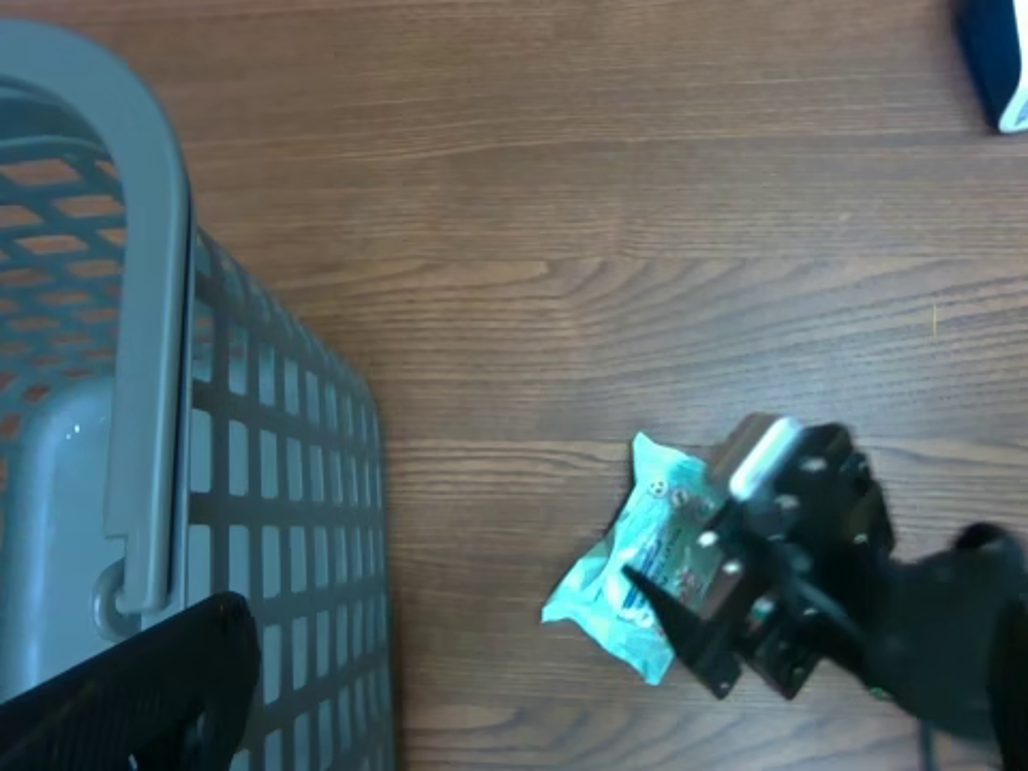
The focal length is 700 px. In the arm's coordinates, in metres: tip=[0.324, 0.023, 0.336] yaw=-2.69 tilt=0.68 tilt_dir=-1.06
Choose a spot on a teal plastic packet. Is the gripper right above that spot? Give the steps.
Teal plastic packet: at (647, 542)
Where the gripper would land: (633, 564)
Error right in the picture ~ 0.009 m
Error up in the picture ~ 0.014 m
Picture right, in the arm's axes = (cos(yaw), sin(yaw)) = (cos(-2.69), sin(-2.69)) = (-0.900, -0.436)
Picture up, in the arm's axes = (-sin(yaw), cos(yaw)) = (0.436, -0.900)
Move = error right * picture right + error up * picture up = 0.009 * (-0.900, -0.436) + 0.014 * (0.436, -0.900) = (-0.002, -0.017) m
New position = tip + move = (0.324, 0.023) + (-0.002, -0.017) = (0.322, 0.006) m
Length of the move = sqrt((-0.002)**2 + (-0.017)**2) = 0.017 m
Lined up (within 0.02 m)? 0.017 < 0.02, so yes
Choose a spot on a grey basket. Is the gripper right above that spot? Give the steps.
Grey basket: at (153, 425)
Where the gripper would land: (633, 564)
Error right in the picture ~ -0.115 m
Error up in the picture ~ 0.039 m
Picture right, in the arm's axes = (cos(yaw), sin(yaw)) = (cos(-2.69), sin(-2.69)) = (-0.900, -0.436)
Picture up, in the arm's axes = (-sin(yaw), cos(yaw)) = (0.436, -0.900)
Move = error right * picture right + error up * picture up = -0.115 * (-0.900, -0.436) + 0.039 * (0.436, -0.900) = (0.121, 0.015) m
New position = tip + move = (0.324, 0.023) + (0.121, 0.015) = (0.445, 0.038) m
Length of the move = sqrt(0.121**2 + 0.015**2) = 0.122 m
Lined up (within 0.02 m)? 0.122 >= 0.02, so no
